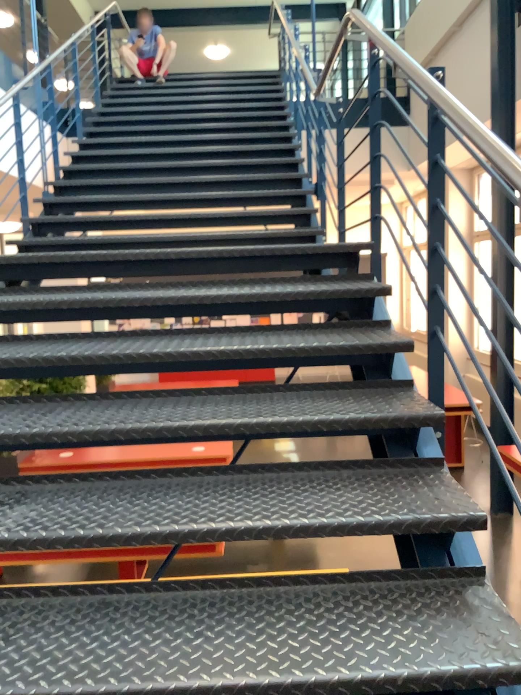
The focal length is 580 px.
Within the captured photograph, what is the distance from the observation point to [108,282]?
95.5 inches

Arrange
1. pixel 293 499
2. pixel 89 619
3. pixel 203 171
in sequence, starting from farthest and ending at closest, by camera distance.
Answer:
pixel 203 171, pixel 293 499, pixel 89 619

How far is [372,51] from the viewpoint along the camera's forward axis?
8.55 ft

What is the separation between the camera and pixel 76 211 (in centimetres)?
439

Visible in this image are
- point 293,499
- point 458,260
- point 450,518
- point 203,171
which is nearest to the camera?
point 450,518

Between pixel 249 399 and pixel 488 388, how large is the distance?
678 millimetres

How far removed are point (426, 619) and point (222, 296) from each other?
4.84 ft

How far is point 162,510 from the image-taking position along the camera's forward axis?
1.45 meters

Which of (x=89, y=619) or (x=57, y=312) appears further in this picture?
(x=57, y=312)

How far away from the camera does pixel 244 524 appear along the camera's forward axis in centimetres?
139

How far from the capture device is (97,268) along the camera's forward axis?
2.50 m

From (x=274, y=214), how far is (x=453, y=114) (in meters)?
3.04

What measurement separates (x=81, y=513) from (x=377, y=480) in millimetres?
772

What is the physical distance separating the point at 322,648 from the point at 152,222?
3.51 m

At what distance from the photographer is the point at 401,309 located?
7.63ft

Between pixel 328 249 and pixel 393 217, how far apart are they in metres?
0.39

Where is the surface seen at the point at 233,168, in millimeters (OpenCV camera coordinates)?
(-219, -1443, 4910)

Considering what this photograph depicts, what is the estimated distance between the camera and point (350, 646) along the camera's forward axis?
1.17 meters

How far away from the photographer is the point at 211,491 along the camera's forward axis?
1555mm

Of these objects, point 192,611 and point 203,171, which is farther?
point 203,171

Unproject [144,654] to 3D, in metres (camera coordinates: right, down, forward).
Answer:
(-0.23, 0.63, 1.17)

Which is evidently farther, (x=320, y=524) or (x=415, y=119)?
(x=415, y=119)

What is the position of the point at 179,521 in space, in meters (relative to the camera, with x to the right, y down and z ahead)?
(-0.19, 0.43, 1.39)
